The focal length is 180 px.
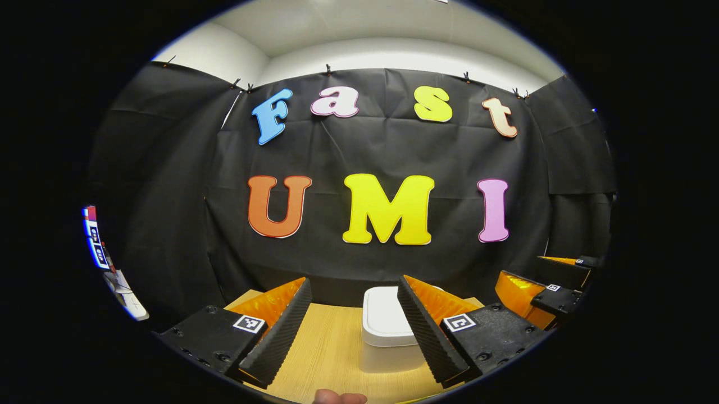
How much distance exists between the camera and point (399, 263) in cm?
61.8

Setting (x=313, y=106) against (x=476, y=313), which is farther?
(x=313, y=106)

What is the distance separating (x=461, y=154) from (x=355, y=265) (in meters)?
0.650

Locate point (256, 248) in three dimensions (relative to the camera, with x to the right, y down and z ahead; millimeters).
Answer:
(-419, 198, 647)

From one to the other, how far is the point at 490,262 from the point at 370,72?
3.746 feet

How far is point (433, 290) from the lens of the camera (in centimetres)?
10.4

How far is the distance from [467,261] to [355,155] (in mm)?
649

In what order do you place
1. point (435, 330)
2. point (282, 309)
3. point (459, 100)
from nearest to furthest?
point (435, 330), point (282, 309), point (459, 100)

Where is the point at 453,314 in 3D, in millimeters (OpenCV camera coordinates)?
(53, 68, 71)

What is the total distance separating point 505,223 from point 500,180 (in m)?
0.199

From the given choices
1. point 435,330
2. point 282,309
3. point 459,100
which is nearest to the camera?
point 435,330

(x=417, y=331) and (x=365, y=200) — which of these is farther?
(x=365, y=200)

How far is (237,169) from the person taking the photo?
663 mm

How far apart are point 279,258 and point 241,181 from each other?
415mm

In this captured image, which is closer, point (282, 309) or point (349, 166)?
point (282, 309)

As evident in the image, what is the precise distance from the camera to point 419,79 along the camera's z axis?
0.625 metres

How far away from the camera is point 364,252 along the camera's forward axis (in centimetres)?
62.4

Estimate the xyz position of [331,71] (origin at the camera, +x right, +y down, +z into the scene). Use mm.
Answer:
(-134, -778, 658)

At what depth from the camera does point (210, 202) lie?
0.643 m

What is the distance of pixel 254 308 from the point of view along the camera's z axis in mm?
77

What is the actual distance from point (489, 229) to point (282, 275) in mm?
860

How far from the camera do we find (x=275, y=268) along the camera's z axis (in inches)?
25.25

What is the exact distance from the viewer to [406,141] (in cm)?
62.9
